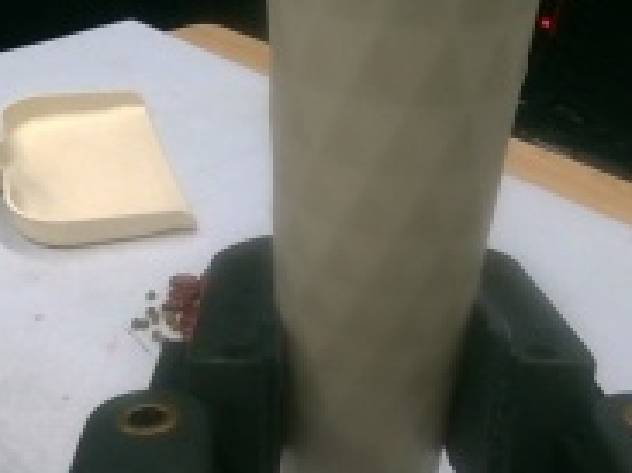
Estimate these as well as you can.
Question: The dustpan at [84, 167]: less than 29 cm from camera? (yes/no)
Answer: No.

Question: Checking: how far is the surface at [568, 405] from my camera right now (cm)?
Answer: Approximately 7.6 cm.

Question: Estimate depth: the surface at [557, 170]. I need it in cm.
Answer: It's roughly 57.6 cm from the lens.

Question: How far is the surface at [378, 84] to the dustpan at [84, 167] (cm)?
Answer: I get 45.2 cm.

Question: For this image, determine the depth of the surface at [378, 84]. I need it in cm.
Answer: I'd estimate 6.6 cm.

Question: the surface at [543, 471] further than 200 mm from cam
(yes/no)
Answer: No.

